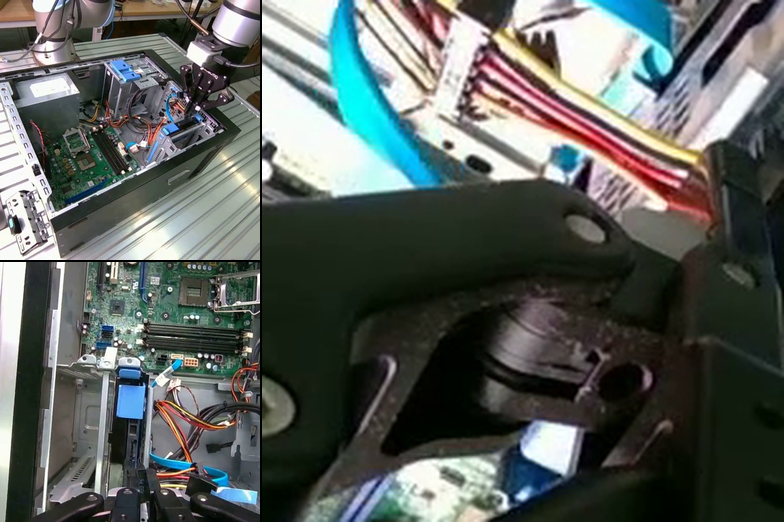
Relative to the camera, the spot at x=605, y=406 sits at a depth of 11.7cm.
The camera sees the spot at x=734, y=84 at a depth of 16.9cm.
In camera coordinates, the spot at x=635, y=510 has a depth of 8.5cm.
